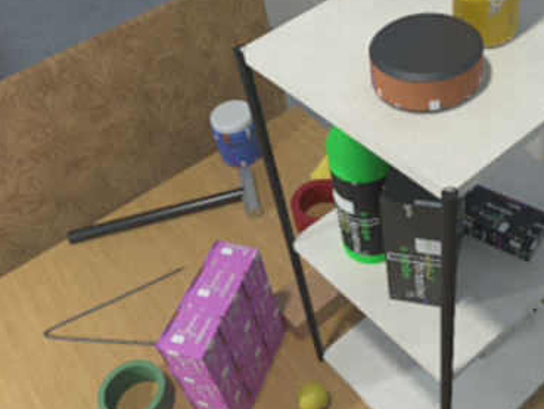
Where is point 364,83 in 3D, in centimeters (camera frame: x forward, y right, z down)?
(51.3, 7.3, -9.5)

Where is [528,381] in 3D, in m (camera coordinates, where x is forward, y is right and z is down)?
(0.866, 0.348, 0.241)

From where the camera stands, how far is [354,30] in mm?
564

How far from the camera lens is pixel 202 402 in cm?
88.0

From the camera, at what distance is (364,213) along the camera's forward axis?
659mm

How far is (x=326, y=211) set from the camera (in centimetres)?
115.6

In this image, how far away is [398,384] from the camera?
35.52 inches

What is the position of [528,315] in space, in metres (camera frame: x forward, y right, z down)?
(0.923, 0.371, 0.160)

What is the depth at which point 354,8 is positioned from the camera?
587 millimetres

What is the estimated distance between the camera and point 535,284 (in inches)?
26.12

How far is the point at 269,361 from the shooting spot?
3.170 feet

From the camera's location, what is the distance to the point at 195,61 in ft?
4.098
